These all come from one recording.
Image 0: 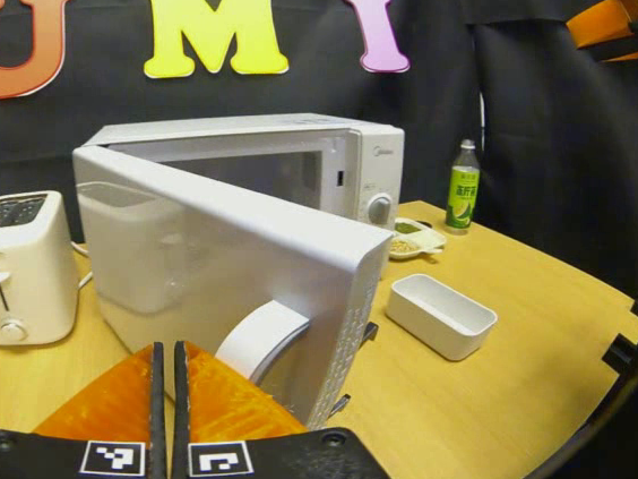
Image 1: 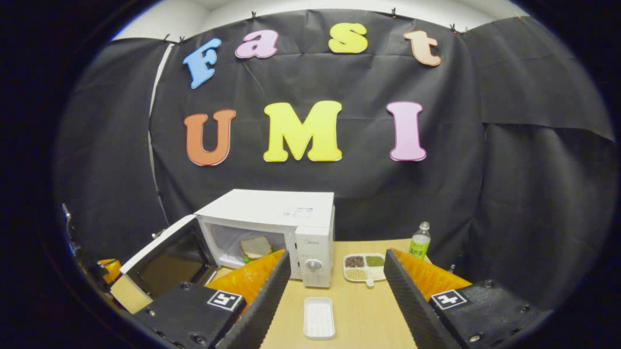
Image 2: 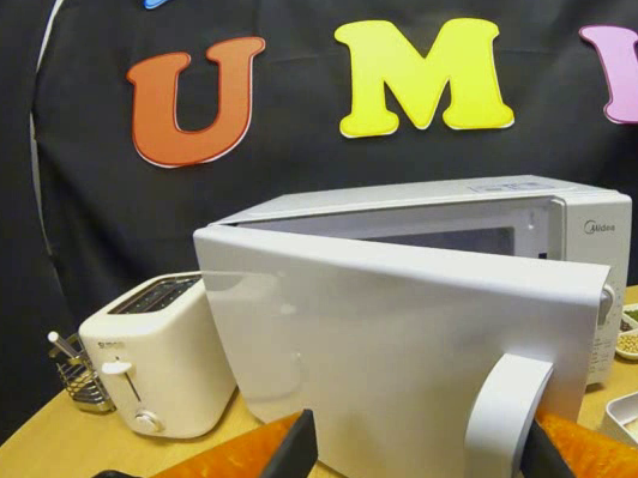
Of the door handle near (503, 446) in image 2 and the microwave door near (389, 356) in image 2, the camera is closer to the door handle.
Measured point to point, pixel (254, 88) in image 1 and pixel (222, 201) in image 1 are 24 in apart.
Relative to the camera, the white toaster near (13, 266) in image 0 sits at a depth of 10 in.
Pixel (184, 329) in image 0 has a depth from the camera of 8 in.
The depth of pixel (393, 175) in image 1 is 30 in.
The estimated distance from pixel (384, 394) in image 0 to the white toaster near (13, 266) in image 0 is 16 in.
